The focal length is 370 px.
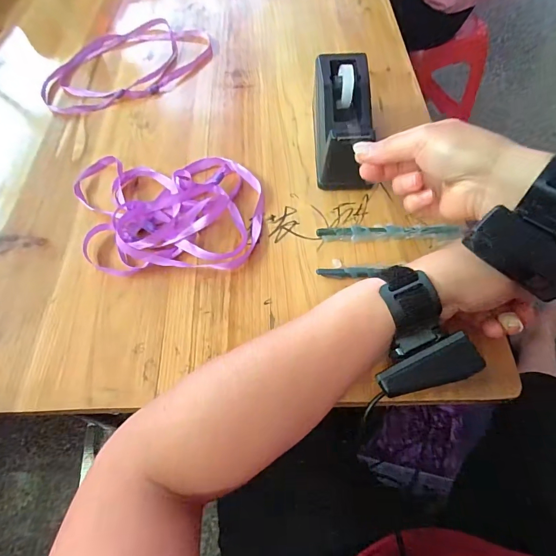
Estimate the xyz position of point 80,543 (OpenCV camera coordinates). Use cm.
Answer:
(-10.7, 14.3, 19.7)

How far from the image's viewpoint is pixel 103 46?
1.861 ft

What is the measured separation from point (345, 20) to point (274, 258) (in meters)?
0.47

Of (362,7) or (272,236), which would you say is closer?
(272,236)

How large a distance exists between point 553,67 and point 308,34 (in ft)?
6.07

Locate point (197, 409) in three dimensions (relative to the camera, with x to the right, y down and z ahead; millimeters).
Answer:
(-51, 83, 231)

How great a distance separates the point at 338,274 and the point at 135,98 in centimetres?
38.7

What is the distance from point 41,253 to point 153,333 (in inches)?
6.24

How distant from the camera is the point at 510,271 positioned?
245 mm

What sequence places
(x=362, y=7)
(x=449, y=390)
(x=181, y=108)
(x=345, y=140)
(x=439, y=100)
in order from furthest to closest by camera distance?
(x=439, y=100)
(x=362, y=7)
(x=181, y=108)
(x=345, y=140)
(x=449, y=390)

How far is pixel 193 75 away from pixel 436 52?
95.3 centimetres

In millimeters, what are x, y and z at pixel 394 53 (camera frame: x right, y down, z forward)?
(170, -329, 536)

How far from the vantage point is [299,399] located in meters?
0.25

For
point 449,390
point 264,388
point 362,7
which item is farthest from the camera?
point 362,7

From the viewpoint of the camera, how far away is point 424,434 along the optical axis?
79.5cm

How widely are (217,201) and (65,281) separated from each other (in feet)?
0.56

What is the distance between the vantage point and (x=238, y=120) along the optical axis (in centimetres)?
47.2

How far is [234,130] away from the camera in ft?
1.52

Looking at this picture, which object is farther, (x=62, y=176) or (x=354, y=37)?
(x=354, y=37)

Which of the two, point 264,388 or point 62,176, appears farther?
point 62,176

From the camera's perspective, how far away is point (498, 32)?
5.641 ft

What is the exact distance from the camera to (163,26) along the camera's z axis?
0.58 metres

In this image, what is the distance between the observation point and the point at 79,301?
350 millimetres
